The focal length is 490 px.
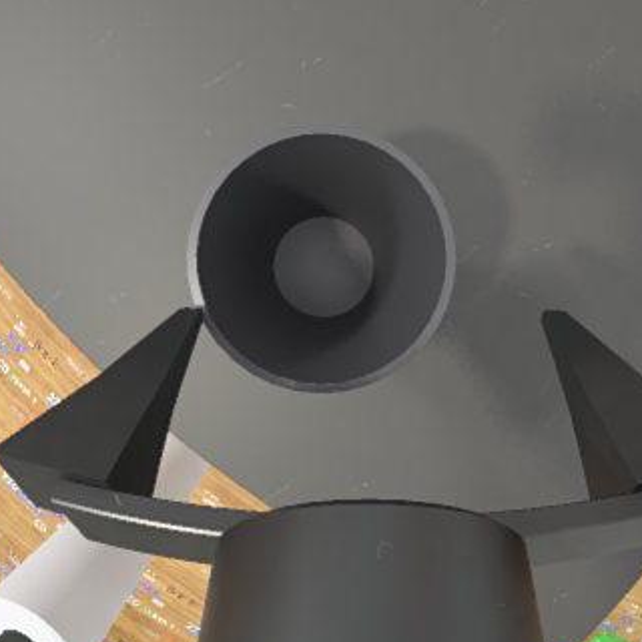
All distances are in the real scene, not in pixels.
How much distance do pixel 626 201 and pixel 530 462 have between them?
0.170 metres

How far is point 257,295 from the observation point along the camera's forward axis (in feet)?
0.686

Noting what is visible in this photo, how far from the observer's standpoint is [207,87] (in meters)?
0.249

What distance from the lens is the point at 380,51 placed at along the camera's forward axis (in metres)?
0.246

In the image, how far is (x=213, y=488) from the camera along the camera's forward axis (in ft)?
3.120

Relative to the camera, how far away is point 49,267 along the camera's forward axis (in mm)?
259

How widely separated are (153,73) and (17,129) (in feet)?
0.326

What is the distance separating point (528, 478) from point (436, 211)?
0.198 m

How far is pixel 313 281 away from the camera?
0.254 metres

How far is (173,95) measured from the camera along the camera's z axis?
25.0 centimetres

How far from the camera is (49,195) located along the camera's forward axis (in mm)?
256

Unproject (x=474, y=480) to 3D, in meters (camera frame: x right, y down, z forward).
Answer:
(0.086, 0.095, 0.266)

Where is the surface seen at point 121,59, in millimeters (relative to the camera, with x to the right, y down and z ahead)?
(-126, -151, 248)

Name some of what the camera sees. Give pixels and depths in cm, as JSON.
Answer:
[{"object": "cup", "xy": [322, 257], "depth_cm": 25.3}]
